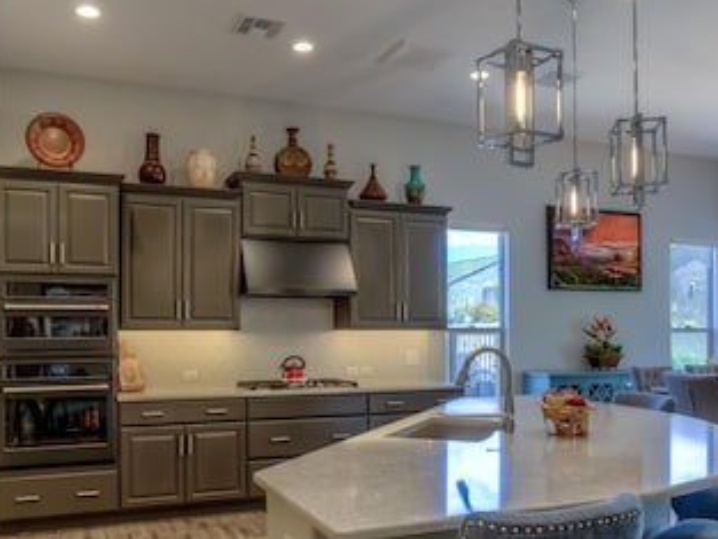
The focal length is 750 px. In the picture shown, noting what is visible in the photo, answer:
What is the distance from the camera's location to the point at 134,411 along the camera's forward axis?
16.7 feet

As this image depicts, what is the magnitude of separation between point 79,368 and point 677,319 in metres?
6.06

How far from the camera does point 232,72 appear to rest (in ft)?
18.2

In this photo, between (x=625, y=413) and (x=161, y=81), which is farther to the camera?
(x=161, y=81)

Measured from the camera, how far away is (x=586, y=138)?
24.4 ft

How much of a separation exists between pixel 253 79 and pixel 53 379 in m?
2.56

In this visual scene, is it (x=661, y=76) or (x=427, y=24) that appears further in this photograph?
(x=661, y=76)

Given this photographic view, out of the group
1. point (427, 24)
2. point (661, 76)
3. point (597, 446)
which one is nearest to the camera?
point (597, 446)

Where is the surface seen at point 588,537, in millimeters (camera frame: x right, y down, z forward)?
(491, 574, 1553)

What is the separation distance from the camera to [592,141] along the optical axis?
7.50 meters

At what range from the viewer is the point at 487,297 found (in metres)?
7.10

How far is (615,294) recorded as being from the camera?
297 inches

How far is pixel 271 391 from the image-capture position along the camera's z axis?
5.53m

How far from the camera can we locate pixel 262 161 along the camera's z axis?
6147mm

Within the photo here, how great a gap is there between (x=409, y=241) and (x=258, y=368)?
1629mm

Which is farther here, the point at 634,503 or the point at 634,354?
the point at 634,354

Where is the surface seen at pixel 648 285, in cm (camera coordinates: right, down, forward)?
(302, 18, 774)

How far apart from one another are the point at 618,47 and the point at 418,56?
51.3 inches

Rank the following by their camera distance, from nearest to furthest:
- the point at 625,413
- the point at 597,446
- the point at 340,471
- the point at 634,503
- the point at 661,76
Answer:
the point at 634,503 → the point at 340,471 → the point at 597,446 → the point at 625,413 → the point at 661,76

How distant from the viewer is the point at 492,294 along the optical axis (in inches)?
280

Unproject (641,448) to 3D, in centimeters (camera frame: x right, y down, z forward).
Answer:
(101, 64, 261)

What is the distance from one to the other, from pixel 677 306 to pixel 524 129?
20.2 feet

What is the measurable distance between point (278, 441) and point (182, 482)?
735mm
